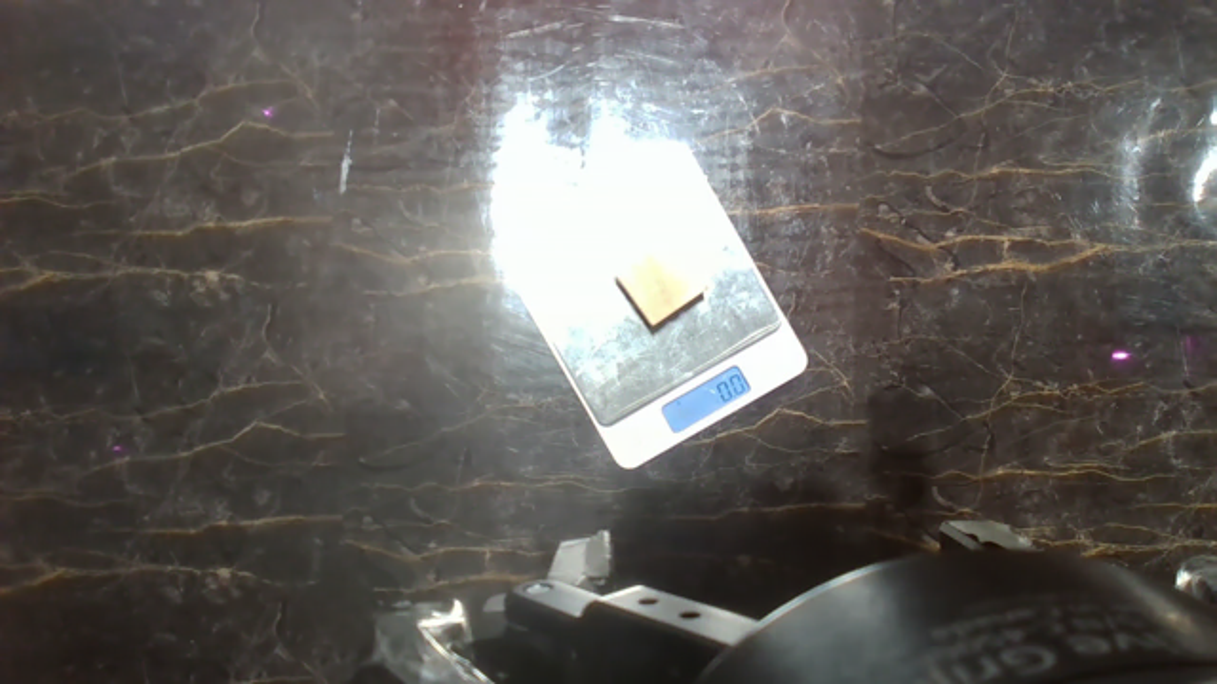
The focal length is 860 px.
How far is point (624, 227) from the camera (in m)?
0.418
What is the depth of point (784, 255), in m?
0.421
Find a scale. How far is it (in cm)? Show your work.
Position in the image: (605, 202)
Opposite edges: (537, 110), (715, 421)
Size in pixels = sqrt((715 - 537)^2 + (421 - 110)^2) = 358 px
Real size ≈ 17.4 cm
Distance from the camera = focal length * real size / size in pixels = 860 * 17.4 / 358 = 41.8 cm
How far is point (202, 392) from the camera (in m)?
0.425
